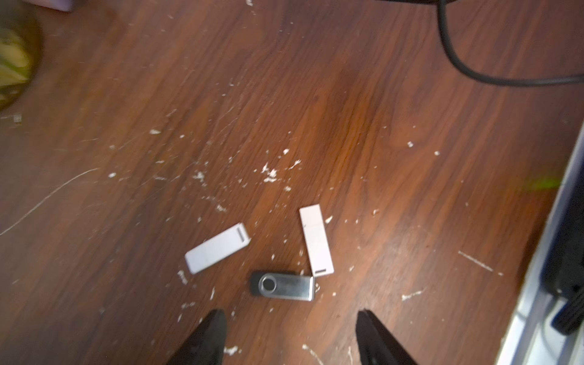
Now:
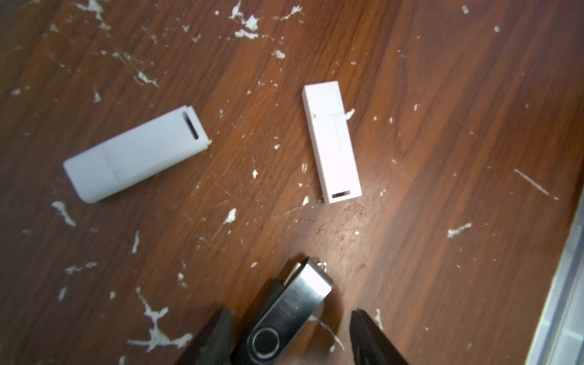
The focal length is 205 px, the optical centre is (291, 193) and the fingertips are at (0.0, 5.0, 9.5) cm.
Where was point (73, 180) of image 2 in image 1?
[188, 262]
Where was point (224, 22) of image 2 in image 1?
[258, 175]
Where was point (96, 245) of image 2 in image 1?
[195, 293]
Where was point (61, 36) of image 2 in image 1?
[186, 191]
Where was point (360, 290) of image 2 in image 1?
[336, 332]
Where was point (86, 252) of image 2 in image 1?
[190, 297]
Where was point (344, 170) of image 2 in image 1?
[322, 256]
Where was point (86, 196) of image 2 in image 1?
[192, 270]
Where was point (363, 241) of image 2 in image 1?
[338, 300]
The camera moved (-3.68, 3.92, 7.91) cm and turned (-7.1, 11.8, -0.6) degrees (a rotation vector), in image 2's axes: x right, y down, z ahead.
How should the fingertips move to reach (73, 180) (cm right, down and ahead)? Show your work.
Same point in image 1: (188, 262)
Lens distortion: small, but non-square pixels can throw off triangulation
Depth ≈ 8.1 cm
Right of the camera = (x - centre x) × depth / focal length = (73 - 291) × 8.1 / 205 = -8.6 cm
Down from the camera = (y - centre y) × depth / focal length = (180 - 193) × 8.1 / 205 = -0.5 cm
From the fingertips = (right, down, depth) - fingertips = (-8.6, -0.5, 8.1) - (0.0, 5.0, 9.5) = (-8.6, -5.5, -1.4) cm
Would the fingertips close on that exact spot? no
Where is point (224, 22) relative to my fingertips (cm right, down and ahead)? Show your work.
Same point in image 1: (258, 175)
Lens distortion: small
Corrected for the turn = (258, 175) rotated by (7.1, -11.8, 0.6) degrees = (212, 146)
Disparity in y = 146 - 22 = 124 px
Pixels from centre = 146 - 193 = -47 px
Depth = (focal length × move down - pixels from centre × move ahead) / disparity = (205 × 3.92 - (-47) × 7.91) / 124 = (803.6 - (-371.77)) / 124 = 1175.37 / 124 = 9.5 cm
Right of the camera ≈ -3.2 cm
Down from the camera ≈ -7.5 cm
From the fingertips = (right, down, depth) - fingertips = (-3.2, -7.5, 9.5) - (0.0, 5.0, 9.5) = (-3.2, -12.5, 0.0) cm
Would the fingertips close on that exact spot? no
